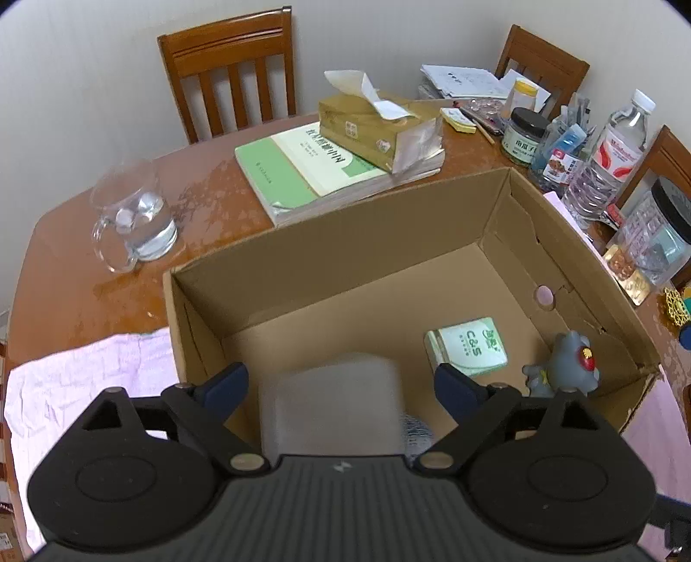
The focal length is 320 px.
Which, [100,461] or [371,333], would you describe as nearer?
[100,461]

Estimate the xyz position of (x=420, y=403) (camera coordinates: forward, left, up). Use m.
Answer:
(0.241, -0.062, -0.089)

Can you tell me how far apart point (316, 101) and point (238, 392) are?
1.096 metres

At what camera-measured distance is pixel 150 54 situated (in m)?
0.601

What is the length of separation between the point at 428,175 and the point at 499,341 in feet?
0.785

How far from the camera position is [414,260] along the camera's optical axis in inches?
11.82

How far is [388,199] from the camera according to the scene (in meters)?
0.215

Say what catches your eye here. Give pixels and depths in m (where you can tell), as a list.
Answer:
- green tissue pack (468, 345): 0.245 m
- open cardboard box (376, 224): 0.231 m
- translucent white plastic container (333, 403)
- tissue box (376, 125): 0.311 m
- green book (302, 173): 0.355 m

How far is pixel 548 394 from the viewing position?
22.0 cm

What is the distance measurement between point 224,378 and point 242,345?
0.493 ft

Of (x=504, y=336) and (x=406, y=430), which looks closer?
(x=406, y=430)

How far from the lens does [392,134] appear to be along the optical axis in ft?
0.997

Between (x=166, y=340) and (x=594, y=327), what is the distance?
14.79 inches

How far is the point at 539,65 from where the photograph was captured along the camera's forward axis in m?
0.800

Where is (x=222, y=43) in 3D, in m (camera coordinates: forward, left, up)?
(0.643, 0.327, 0.676)

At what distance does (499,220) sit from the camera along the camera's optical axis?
282 mm

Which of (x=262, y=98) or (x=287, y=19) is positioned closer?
(x=287, y=19)

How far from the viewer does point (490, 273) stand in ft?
1.012
